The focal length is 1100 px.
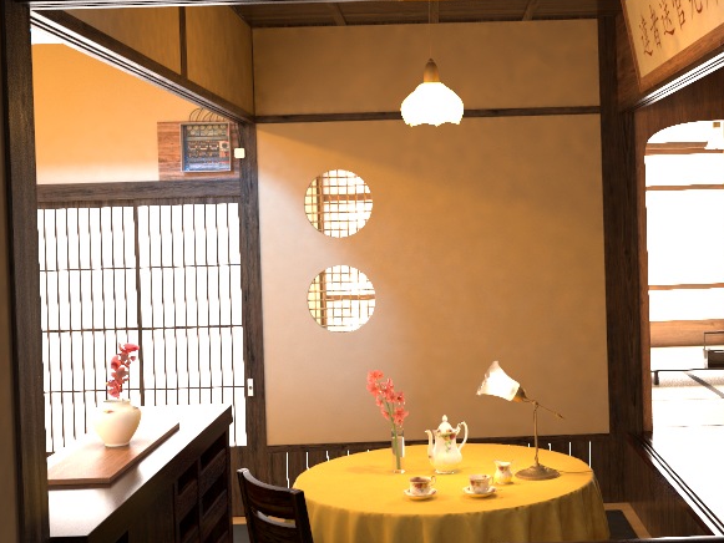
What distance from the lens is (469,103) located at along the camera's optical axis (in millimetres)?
6811

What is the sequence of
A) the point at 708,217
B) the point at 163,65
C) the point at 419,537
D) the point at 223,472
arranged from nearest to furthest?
1. the point at 419,537
2. the point at 163,65
3. the point at 223,472
4. the point at 708,217

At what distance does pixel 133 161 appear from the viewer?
6969 millimetres

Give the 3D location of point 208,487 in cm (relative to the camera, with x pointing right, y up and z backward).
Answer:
(-66, -93, -489)

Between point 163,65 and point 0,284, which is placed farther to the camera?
point 163,65

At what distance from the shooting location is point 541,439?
22.6 feet

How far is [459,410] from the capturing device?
691cm

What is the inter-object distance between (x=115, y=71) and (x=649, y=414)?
3946mm

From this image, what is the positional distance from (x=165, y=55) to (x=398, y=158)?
242 centimetres

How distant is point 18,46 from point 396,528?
2.27m

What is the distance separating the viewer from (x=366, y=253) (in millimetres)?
6897

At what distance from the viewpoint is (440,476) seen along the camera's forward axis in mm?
4859

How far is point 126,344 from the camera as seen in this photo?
4.55 m

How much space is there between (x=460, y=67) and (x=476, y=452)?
2.61 meters

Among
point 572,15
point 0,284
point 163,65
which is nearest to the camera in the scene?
point 0,284

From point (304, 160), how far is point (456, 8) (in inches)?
52.8

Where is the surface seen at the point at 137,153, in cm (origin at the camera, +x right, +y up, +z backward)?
(-138, 73, -696)

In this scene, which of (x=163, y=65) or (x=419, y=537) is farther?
(x=163, y=65)

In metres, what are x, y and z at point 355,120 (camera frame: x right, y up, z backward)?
(-0.04, 0.94, -6.85)

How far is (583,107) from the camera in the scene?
22.2ft

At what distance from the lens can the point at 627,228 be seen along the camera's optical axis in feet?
22.2

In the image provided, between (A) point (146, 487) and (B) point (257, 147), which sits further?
(B) point (257, 147)

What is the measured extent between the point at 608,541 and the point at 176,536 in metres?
1.91
